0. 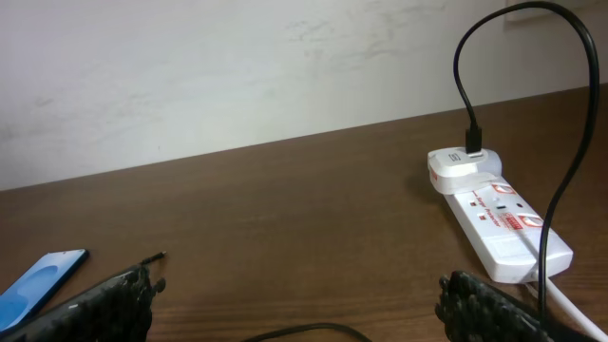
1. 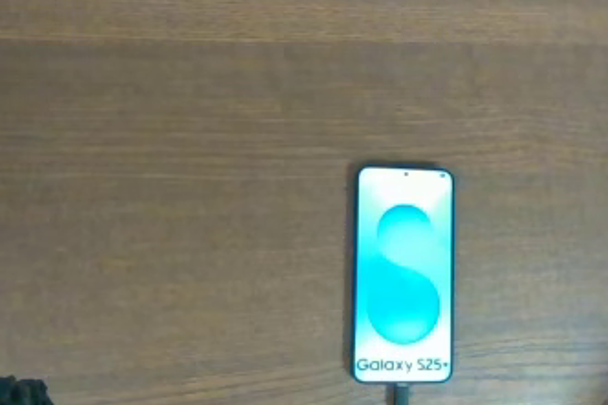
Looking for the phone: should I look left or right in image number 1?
Right

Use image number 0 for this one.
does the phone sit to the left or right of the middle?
Left

